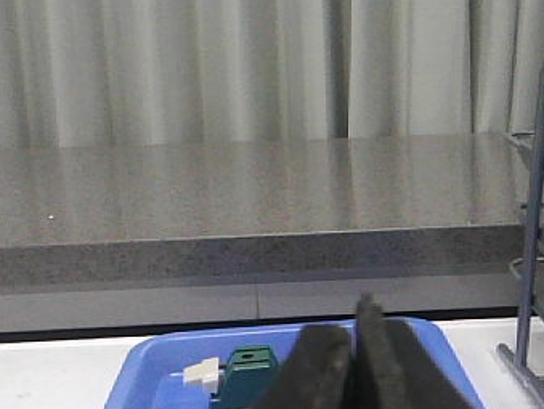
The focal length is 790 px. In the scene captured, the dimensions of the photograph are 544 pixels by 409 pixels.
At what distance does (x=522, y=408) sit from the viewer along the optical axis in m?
0.575

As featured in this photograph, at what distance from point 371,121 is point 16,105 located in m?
0.534

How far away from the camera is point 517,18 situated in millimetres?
1155

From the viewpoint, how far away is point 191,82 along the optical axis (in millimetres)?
1193

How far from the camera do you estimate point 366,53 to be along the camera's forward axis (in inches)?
46.11

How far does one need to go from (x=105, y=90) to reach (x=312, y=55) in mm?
313

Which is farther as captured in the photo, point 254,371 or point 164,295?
point 164,295

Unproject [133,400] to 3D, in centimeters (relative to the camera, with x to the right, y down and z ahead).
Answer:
(-9.9, 14.2, 59.1)

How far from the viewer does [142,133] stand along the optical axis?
3.912 ft

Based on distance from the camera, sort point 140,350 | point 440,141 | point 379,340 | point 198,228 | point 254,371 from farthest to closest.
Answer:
1. point 440,141
2. point 198,228
3. point 140,350
4. point 254,371
5. point 379,340

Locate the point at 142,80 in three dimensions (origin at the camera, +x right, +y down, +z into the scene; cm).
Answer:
(-18.6, -17.9, 116.7)

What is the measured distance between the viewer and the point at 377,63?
3.889 feet

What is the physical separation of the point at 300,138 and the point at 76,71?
34.1cm

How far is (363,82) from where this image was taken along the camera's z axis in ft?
3.870

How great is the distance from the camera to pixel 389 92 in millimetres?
1208

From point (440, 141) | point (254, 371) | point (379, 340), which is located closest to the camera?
point (379, 340)

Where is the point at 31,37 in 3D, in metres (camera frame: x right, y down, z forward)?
(-0.346, -0.243, 1.192)

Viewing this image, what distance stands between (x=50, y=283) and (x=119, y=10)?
54.3 cm

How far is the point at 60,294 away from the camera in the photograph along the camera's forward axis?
0.747 meters

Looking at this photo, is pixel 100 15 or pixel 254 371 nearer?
pixel 254 371

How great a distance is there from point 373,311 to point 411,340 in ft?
0.050

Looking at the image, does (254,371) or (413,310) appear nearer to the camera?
(254,371)

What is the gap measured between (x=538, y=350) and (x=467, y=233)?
0.403 feet
